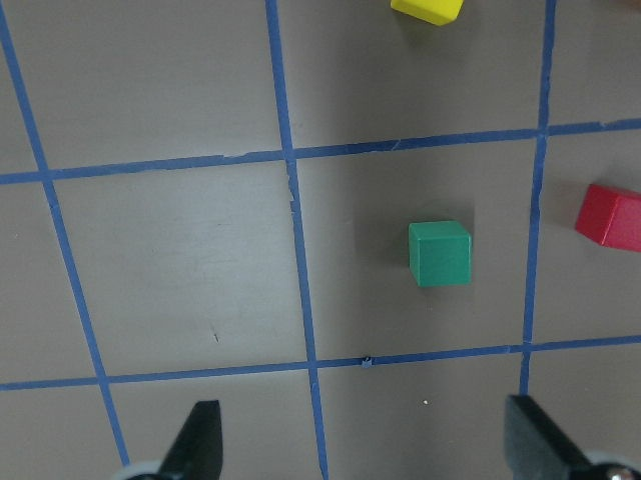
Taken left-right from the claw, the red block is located 0.246 m to the right.
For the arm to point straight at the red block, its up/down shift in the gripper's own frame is 0.047 m up.
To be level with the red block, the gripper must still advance 0.272 m.
